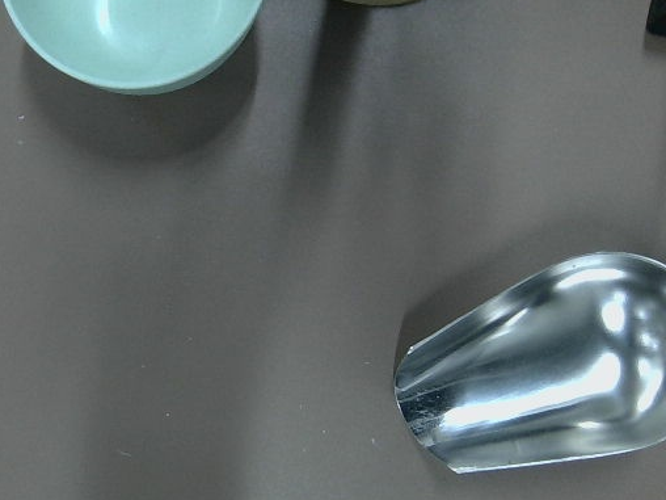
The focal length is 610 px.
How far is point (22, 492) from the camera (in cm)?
34.4
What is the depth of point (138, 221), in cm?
34.3
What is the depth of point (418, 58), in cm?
33.6
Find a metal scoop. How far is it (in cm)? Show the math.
Pixel: (544, 375)
Edges: (524, 281), (546, 462)
Size in the image = √((546 - 524)² + (462 - 281)²) = 182 px
True size ≈ 9.5 cm
Distance = focal length × true size / size in the image = 610 × 9.5 / 182 = 31.8 cm
